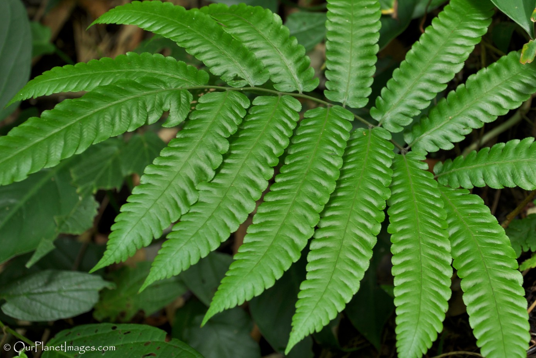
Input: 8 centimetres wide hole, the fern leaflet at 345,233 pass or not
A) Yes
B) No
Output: A
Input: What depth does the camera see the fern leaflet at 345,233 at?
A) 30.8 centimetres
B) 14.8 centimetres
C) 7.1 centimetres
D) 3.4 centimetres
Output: A
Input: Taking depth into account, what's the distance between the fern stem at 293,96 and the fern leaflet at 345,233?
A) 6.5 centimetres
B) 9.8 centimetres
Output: B
